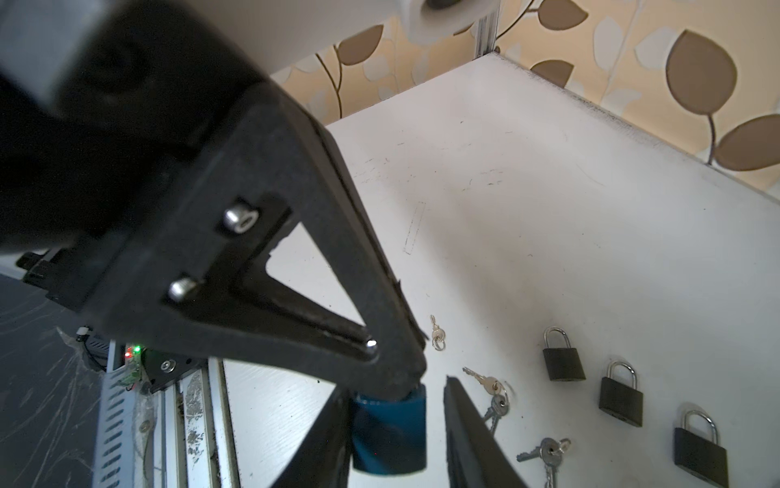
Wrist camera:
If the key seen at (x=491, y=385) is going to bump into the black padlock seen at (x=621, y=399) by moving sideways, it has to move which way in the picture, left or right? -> Right
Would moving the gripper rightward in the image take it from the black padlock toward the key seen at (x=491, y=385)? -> No
